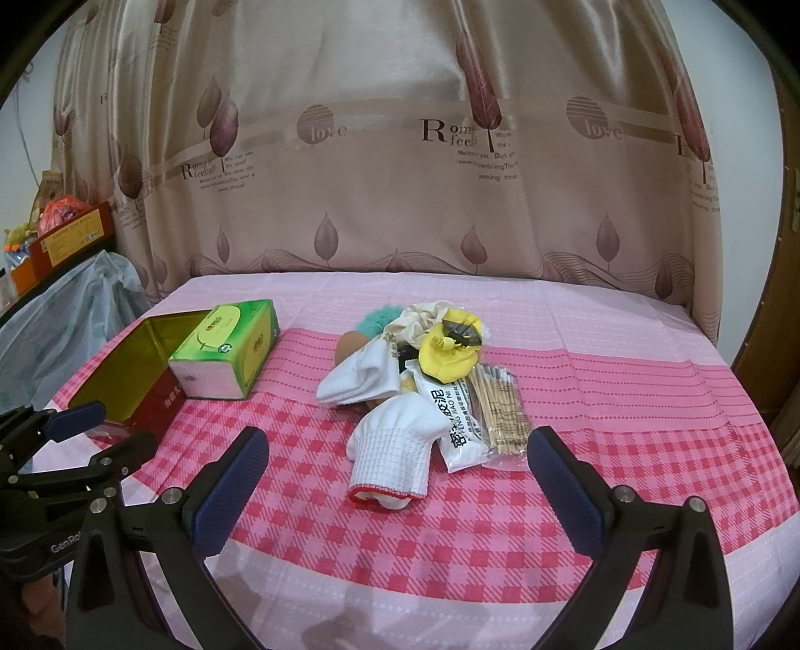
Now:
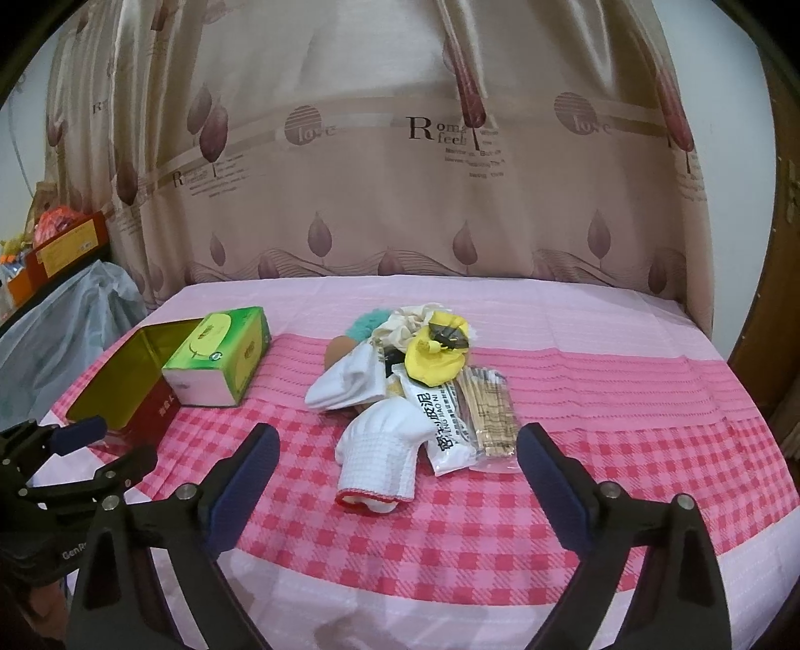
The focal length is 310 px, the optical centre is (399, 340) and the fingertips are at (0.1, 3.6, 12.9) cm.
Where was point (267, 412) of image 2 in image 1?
[276, 406]
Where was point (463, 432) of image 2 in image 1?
[475, 429]
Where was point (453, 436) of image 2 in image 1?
[466, 433]
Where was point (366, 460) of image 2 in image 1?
[380, 456]
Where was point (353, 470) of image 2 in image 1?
[366, 466]
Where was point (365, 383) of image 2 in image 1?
[379, 379]
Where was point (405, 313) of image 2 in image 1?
[417, 309]
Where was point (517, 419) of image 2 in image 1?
[528, 418]
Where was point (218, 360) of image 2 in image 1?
[227, 352]
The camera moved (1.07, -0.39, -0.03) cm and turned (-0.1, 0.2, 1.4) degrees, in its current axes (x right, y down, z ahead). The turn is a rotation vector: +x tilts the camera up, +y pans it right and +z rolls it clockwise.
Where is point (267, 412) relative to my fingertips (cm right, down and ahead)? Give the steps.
Match in image 1: (276, 406)
Lens distortion: small
Without the rotation = (276, 406) rotated by (0.1, -0.2, -1.4) degrees = (276, 409)
Shift in x = 276 - 267 = 9 px, too small to triangulate
Depth by eye ~ 29.9 cm
Right of the camera ~ -13.9 cm
Down from the camera ~ 7.6 cm
Offset = (right, down, depth) - fingertips = (-13.9, 7.6, 29.9) - (0.1, 3.6, 12.9) = (-14.0, 4.0, 17.0) cm
Between the fingers? no
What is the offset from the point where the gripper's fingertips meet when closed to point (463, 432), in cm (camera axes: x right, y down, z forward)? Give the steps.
Match in image 1: (475, 429)
Lens distortion: small
Without the rotation = (475, 429) rotated by (0.1, -0.2, -1.4) degrees = (476, 426)
Shift in x = 476 - 463 = 13 px
Pixels from centre = 476 - 399 = 77 px
Depth = (focal length * move right - pixels from centre * move ahead) / shift = (310 * 1.07 - 77 * (-0.03)) / 13 = (331.7 - (-2.31)) / 13 = 334.01 / 13 = 25.7 cm
Right of the camera ~ 5.6 cm
Down from the camera ~ 8.0 cm
Offset = (right, down, depth) - fingertips = (5.6, 8.0, 25.7) - (0.1, 3.6, 12.9) = (5.5, 4.4, 12.8) cm
Between the fingers? no
